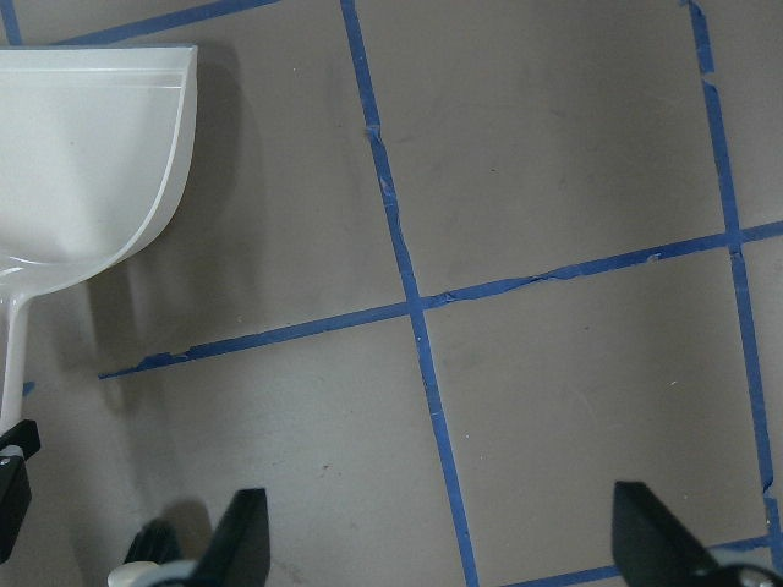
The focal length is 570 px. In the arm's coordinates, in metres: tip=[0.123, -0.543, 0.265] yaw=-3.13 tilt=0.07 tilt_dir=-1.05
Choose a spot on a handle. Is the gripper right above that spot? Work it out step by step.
Handle: at (15, 306)
Going straight down, the gripper lands at: (422, 350)
Offset right in the picture ~ -0.271 m
Offset up in the picture ~ 0.045 m
Picture right, in the arm's axes = (cos(yaw), sin(yaw)) = (cos(-3.13), sin(-3.13)) = (-1.000, -0.012)
Picture up, in the arm's axes = (-sin(yaw), cos(yaw)) = (0.012, -1.000)
Move = offset right * picture right + offset up * picture up = -0.271 * (-1.000, -0.012) + 0.045 * (0.012, -1.000) = (0.272, -0.042) m
Target = tip + move = (0.123, -0.543) + (0.272, -0.042) = (0.395, -0.585) m
Distance to move = sqrt(0.272**2 + (-0.042)**2) = 0.275 m
Lined up (within 0.02 m)? 0.275 >= 0.02, so no
